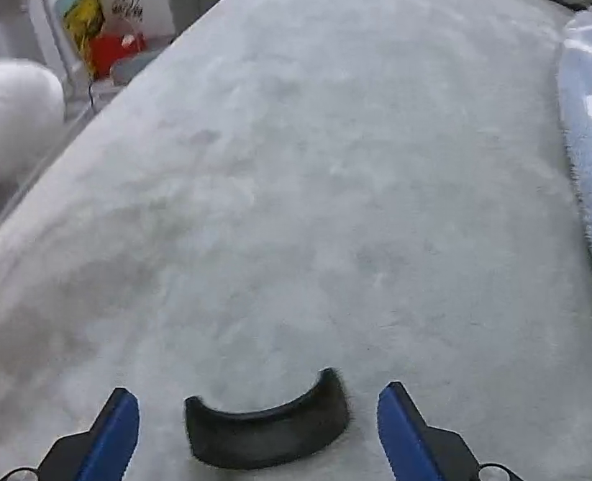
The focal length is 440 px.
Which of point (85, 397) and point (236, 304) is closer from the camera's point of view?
point (85, 397)

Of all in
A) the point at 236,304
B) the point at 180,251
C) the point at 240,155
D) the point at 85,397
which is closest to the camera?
the point at 85,397

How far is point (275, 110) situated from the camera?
304mm

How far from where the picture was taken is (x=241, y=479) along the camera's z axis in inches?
5.05

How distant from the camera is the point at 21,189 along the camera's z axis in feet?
3.27

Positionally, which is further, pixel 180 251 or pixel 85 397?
pixel 180 251

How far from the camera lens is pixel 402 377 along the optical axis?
154 mm

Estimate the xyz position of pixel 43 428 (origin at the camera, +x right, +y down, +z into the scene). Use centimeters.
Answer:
(-9.7, 7.2, 14.0)

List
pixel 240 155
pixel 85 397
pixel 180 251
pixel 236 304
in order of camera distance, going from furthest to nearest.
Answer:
pixel 240 155
pixel 180 251
pixel 236 304
pixel 85 397

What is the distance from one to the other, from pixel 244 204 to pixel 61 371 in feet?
0.40

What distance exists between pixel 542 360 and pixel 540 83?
0.29 meters

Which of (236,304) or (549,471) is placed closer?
(549,471)

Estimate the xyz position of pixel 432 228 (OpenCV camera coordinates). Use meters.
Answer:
(0.067, -0.006, 0.210)

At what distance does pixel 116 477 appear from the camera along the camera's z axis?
86mm

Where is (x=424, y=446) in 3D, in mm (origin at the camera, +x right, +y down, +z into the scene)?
(28, 43, 85)

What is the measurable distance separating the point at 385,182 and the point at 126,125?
0.21 m

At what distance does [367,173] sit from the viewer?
0.797 feet

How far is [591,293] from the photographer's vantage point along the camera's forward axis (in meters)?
0.18

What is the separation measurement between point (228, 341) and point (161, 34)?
1.69m

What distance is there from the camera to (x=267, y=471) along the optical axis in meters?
0.13

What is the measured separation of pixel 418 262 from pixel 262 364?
0.08 metres

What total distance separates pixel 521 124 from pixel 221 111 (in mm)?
217

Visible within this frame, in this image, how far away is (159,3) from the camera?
1.46 m
